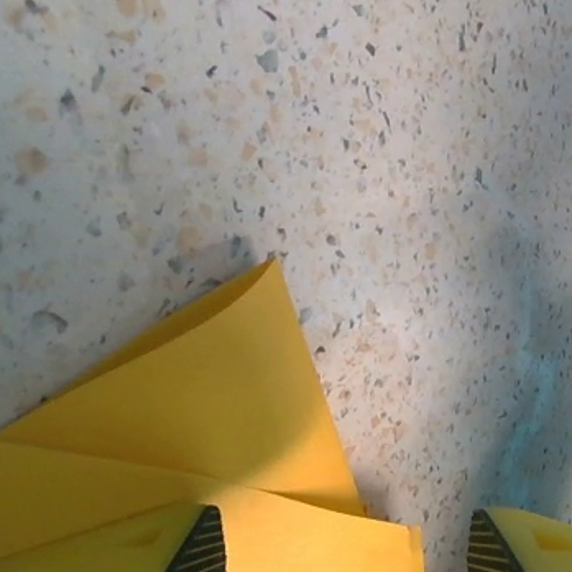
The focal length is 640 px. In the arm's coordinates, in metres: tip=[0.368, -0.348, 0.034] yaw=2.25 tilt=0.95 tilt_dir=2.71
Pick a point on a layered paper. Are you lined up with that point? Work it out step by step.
Layered paper: at (207, 403)
Where the gripper would land if lowered vertically: (254, 501)
Error right in the image ~ -0.008 m
Error up in the image ~ 0.018 m
Image right, in the arm's axes = (cos(yaw), sin(yaw)) = (cos(2.25), sin(2.25)) = (-0.628, 0.778)
Image up, in the arm's axes = (-sin(yaw), cos(yaw)) = (-0.778, -0.628)
Move = error right * image right + error up * image up = -0.008 * (-0.628, 0.778) + 0.018 * (-0.778, -0.628) = (-0.009, -0.018) m
Target = tip + move = (0.368, -0.348) + (-0.009, -0.018) = (0.359, -0.366) m
Length of the move = sqrt((-0.009)**2 + (-0.018)**2) = 0.02012 m
Lined up (within 0.02 m)? 0.02012 >= 0.02, so no
